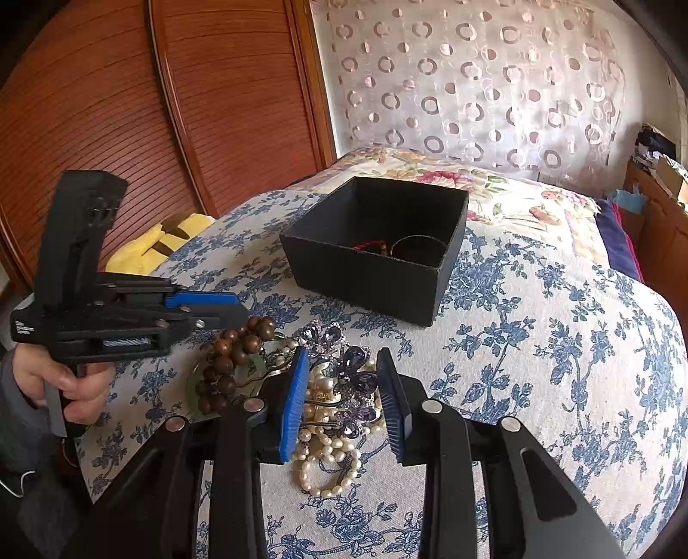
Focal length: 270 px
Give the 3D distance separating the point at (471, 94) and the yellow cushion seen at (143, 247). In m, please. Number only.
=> 2.037
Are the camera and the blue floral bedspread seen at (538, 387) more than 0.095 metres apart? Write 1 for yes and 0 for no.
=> 1
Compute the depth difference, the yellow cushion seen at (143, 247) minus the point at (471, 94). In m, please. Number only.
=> -0.779
